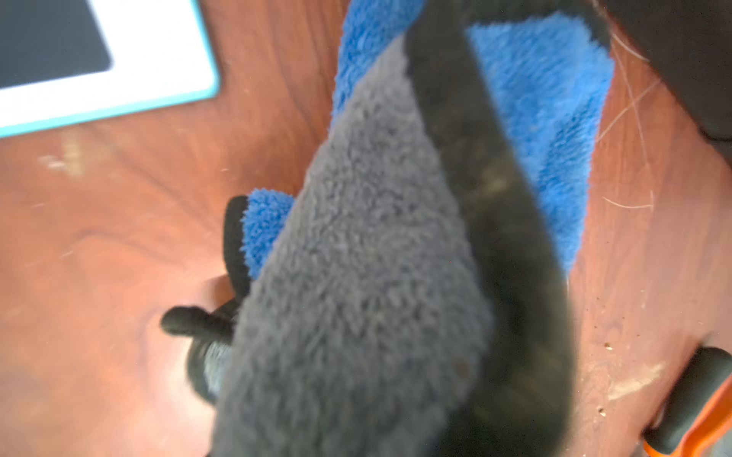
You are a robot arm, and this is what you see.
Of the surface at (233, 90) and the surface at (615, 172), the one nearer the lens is the surface at (233, 90).
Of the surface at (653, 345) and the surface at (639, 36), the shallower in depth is the surface at (639, 36).
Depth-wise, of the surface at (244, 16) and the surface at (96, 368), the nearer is the surface at (244, 16).
